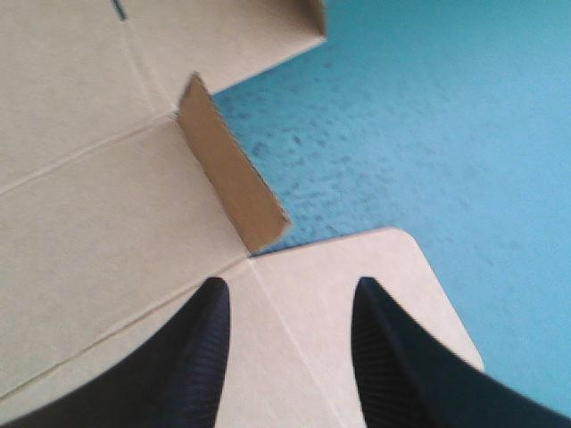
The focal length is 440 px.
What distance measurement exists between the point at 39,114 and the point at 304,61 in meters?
0.16

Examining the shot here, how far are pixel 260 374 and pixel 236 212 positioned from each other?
0.10 metres

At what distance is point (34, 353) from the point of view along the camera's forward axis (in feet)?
0.80

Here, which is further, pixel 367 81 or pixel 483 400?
pixel 367 81

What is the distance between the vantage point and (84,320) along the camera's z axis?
25.0cm

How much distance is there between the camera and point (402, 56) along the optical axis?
0.29 m

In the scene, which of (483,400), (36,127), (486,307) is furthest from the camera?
(486,307)

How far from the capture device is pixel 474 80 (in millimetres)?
302

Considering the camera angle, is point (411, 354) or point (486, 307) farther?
point (486, 307)

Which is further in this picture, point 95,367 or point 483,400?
point 95,367

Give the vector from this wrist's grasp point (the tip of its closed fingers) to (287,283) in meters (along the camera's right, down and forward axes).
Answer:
(0.000, 0.024, 0.151)

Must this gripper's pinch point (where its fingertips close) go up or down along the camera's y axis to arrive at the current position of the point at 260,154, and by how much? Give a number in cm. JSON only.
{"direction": "up", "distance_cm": 5.6}

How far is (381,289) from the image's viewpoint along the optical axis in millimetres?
108

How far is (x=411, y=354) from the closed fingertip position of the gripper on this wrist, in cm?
4.7

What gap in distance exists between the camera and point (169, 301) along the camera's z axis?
0.849 ft

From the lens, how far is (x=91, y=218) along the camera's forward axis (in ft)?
0.82

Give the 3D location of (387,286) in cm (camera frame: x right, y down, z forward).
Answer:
(6.6, 6.0, 28.5)

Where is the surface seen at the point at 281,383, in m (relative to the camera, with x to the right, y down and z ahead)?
(-0.002, 0.117, 0.271)

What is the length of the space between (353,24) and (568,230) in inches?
8.18

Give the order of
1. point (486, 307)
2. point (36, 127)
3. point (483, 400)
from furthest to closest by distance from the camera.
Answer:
point (486, 307)
point (36, 127)
point (483, 400)

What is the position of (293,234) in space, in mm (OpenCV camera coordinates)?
(5, 26, 275)

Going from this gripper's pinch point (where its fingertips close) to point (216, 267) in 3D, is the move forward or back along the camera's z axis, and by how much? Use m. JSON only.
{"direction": "forward", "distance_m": 0.142}

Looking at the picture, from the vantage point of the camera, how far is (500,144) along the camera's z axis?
0.30 metres

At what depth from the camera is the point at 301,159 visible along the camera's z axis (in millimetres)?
277

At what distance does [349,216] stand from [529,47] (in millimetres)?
177

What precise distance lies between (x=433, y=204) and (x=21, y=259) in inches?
9.82

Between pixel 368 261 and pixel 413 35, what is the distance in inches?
6.03
